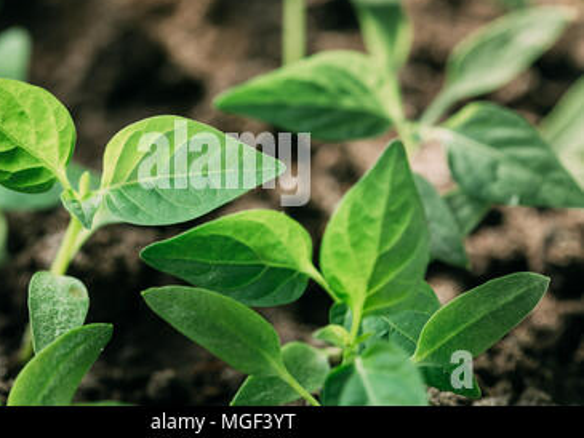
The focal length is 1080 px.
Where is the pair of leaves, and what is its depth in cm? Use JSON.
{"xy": [132, 155], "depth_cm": 19.7}
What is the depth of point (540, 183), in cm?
21.6
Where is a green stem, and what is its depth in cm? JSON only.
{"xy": [293, 15], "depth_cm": 27.8}
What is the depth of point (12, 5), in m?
0.320
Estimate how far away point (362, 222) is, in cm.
18.5
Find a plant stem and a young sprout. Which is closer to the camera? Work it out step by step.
Plant stem: pixel (60, 270), depth ≈ 21.2 cm
Young sprout: pixel (359, 290), depth ≈ 19.1 cm
Compare the depths: 19.1 < 21.2
Closer: young sprout
